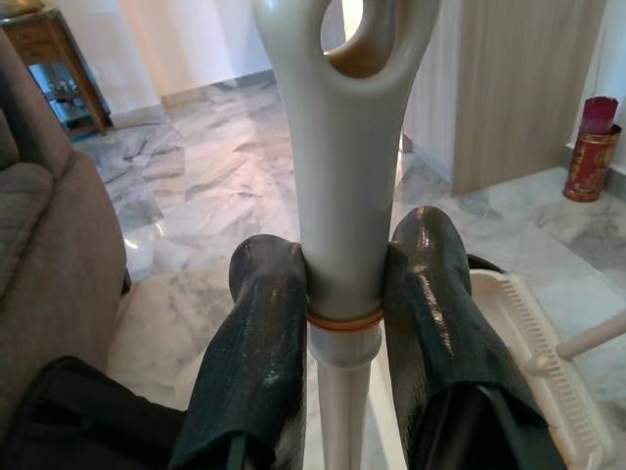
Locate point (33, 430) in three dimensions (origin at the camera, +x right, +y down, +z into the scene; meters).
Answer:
(-0.425, 0.295, 0.597)

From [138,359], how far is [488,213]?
1129 mm

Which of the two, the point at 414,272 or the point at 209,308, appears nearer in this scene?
the point at 414,272

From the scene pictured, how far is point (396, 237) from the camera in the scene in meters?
0.104

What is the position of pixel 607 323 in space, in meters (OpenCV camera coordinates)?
(0.309, 0.097, 0.428)

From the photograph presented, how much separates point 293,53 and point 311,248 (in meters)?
0.042

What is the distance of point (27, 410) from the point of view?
2.004 ft

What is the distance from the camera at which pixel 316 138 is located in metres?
0.071

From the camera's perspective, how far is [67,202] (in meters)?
0.928

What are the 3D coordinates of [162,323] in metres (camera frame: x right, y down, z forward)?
(-0.446, 0.260, 1.144)

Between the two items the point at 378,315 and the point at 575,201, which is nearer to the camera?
the point at 378,315

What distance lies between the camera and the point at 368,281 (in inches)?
3.62

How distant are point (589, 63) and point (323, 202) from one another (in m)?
1.512

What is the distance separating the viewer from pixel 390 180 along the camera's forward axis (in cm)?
8.5

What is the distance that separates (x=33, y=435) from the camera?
0.595m

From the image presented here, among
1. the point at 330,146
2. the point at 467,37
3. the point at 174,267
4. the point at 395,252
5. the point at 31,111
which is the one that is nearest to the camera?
the point at 330,146

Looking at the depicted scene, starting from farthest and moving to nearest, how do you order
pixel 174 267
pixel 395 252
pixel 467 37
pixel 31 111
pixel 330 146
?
pixel 174 267, pixel 467 37, pixel 31 111, pixel 395 252, pixel 330 146

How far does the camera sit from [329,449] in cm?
15.2

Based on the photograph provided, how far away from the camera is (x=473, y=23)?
1.068m

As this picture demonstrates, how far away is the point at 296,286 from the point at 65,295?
940 mm

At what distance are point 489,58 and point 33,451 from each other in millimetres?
1335

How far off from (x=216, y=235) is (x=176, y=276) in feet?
0.719

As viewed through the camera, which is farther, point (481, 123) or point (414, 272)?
point (481, 123)
